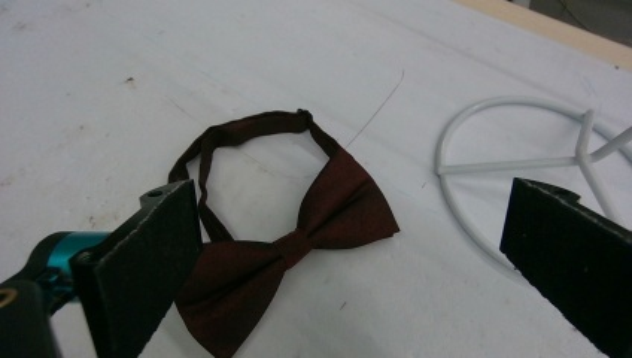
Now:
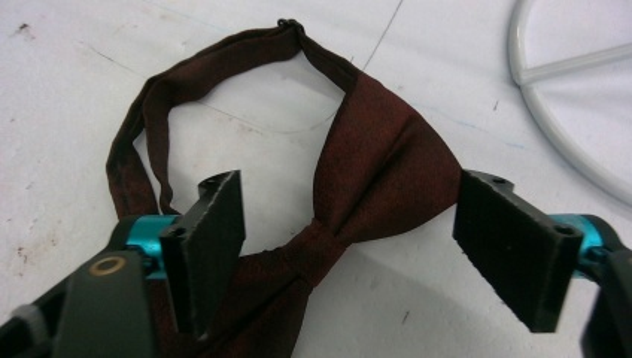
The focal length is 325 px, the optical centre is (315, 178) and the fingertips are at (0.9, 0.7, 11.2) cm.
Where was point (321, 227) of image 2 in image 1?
[300, 230]
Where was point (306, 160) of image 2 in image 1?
[298, 195]
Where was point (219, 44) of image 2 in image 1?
[258, 115]
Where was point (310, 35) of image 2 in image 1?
[316, 121]
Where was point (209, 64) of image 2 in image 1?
[249, 126]
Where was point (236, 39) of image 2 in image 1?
[269, 114]
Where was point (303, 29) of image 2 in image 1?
[312, 117]
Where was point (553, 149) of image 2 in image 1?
[454, 217]
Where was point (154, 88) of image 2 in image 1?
[212, 133]
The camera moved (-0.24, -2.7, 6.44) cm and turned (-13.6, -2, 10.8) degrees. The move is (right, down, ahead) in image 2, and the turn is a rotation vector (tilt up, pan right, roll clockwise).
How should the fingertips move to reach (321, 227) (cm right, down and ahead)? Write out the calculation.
Same point in image 1: (300, 230)
Lens distortion: small
With the camera's turn undone = (300, 230) rotated by (13.6, 2, -10.8) degrees = (314, 154)
Parallax in y = 154 − 227 = -73 px
Pixels from centre = 154 − 178 = -24 px
Depth = (focal length × move down − pixels from centre × move ahead) / parallax = (325 × (-2.7) − (-24) × 6.44) / (-73) = (-877.5 − (-154.56)) / (-73) = -722.94 / (-73) = 9.9 cm
Right of the camera = (x − centre x) × depth / focal length = (321 − 315) × 9.9 / 325 = 0.2 cm
Down from the camera = (y − centre y) × depth / focal length = (227 − 178) × 9.9 / 325 = 1.5 cm
From the fingertips = (right, down, depth) − fingertips = (0.2, 1.5, 9.9) − (0.9, 0.7, 11.2) = (-0.7, 0.8, -1.3) cm
Would the fingertips close on that exact spot? yes
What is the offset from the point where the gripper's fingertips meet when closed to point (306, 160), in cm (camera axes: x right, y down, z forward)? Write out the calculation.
Same point in image 1: (298, 195)
Lens distortion: small
With the camera's turn undone = (298, 195) rotated by (13.6, 2, -10.8) degrees = (305, 120)
Parallax in y = 120 − 160 = -40 px
Pixels from centre = 120 − 178 = -58 px
Depth = (focal length × move down − pixels from centre × move ahead) / parallax = (325 × (-2.7) − (-58) × 6.44) / (-40) = (-877.5 − (-373.52)) / (-40) = -503.98 / (-40) = 12.6 cm
Right of the camera = (x − centre x) × depth / focal length = (306 − 315) × 12.6 / 325 = -0.3 cm
Down from the camera = (y − centre y) × depth / focal length = (160 − 178) × 12.6 / 325 = -0.7 cm
From the fingertips = (right, down, depth) − fingertips = (-0.3, -0.7, 12.6) − (0.9, 0.7, 11.2) = (-1.2, -1.4, 1.4) cm
Would the fingertips close on that exact spot? no
